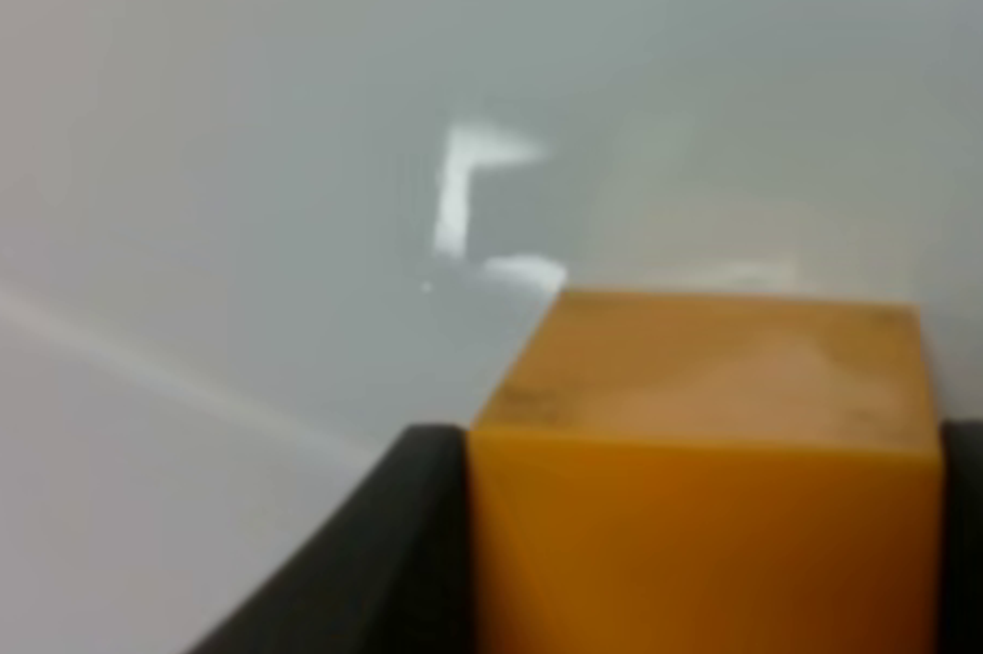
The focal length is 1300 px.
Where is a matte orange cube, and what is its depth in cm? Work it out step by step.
Pixel: (709, 471)
Edge pixels: (475, 500), (940, 500)
Span in the image = 940 - 475 = 465 px
Physical span ≈ 3.7 cm
Distance from the camera = focal length × physical span / span in the image = 1300 × 3.7 / 465 = 10.3 cm
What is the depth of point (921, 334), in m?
0.149
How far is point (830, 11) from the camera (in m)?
0.143
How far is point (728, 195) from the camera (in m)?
0.150
